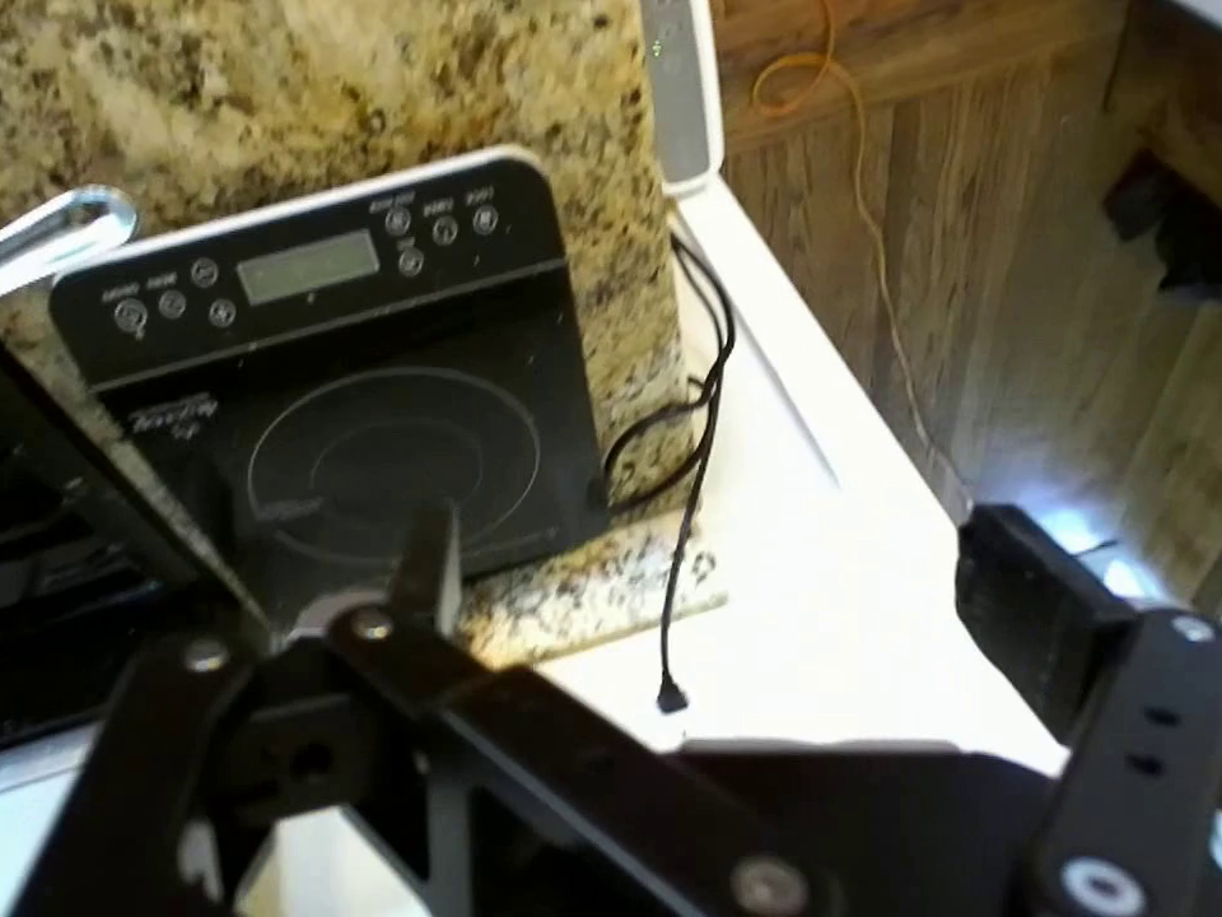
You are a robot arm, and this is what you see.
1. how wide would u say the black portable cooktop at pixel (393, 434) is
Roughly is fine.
28 centimetres
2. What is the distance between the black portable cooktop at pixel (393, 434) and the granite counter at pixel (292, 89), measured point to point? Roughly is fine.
22 centimetres
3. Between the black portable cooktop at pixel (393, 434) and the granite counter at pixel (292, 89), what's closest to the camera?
the granite counter
